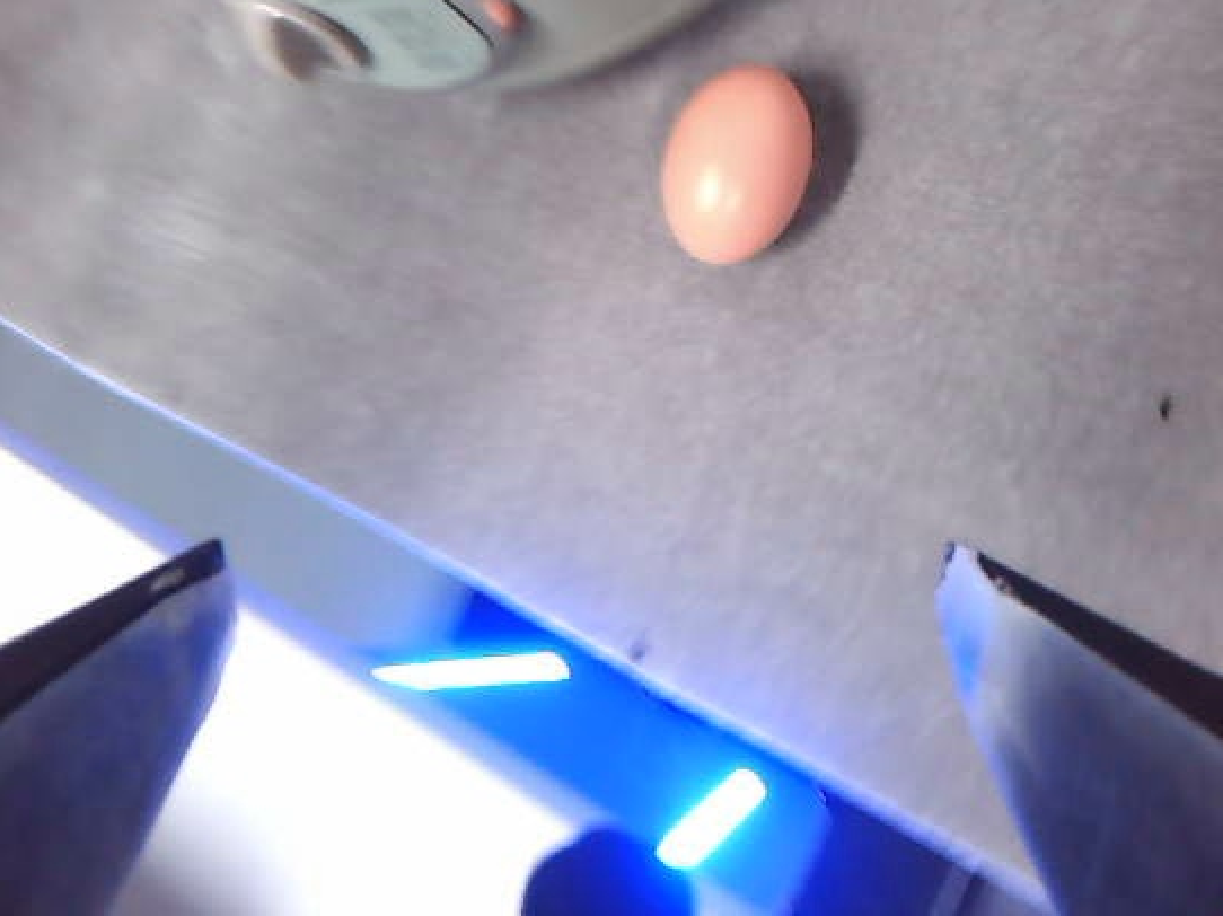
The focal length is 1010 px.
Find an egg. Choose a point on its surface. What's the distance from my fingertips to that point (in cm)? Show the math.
Where the fingertips would meet: pixel (590, 567), depth: about 13.4 cm
Egg: pixel (741, 143), depth: about 28.6 cm
Forward = object depth - fingertip depth = 28.6 - 13.4 = 15.2 cm
Right of the fingertips: about 4.2 cm
Down from the fingertips: about -9.0 cm
Total distance = sqrt(forward^2 + right^2 + down^2) = sqrt(15.2^2 + 4.2^2 + (-9.0)^2) = 18.2 cm
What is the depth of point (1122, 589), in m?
0.27
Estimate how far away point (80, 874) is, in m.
0.09
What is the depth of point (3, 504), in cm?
43.3
